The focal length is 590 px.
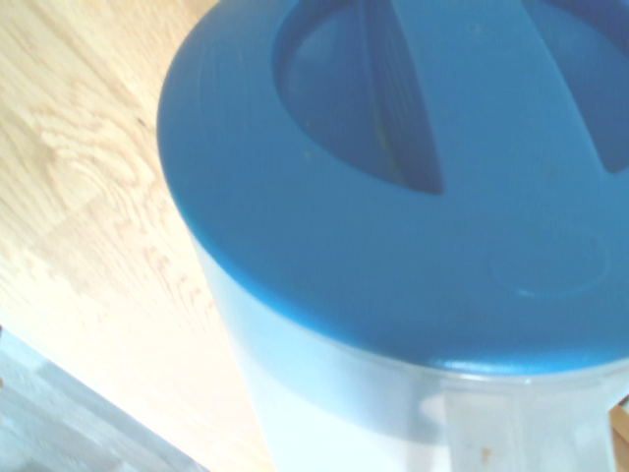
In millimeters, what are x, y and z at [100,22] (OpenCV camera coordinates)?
(-111, -108, 311)

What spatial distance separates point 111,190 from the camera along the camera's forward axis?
1.173ft

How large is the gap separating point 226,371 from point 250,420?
6.2cm

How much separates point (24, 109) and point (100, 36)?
2.25 inches

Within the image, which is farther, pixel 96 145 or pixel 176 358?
pixel 176 358

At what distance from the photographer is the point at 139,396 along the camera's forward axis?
447mm

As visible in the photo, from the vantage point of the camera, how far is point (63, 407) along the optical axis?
1.341m

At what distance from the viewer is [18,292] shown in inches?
14.80

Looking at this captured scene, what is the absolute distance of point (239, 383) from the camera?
1.532 ft

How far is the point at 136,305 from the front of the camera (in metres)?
0.404

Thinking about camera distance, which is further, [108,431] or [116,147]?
[108,431]

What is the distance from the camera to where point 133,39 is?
319 mm

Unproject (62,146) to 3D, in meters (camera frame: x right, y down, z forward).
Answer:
(-0.142, -0.047, 0.336)

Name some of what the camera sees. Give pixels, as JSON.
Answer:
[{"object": "blue lid", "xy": [393, 187]}]

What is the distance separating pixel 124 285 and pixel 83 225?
5.2cm

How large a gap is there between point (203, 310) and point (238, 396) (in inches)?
3.72

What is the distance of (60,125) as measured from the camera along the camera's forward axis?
0.331 m
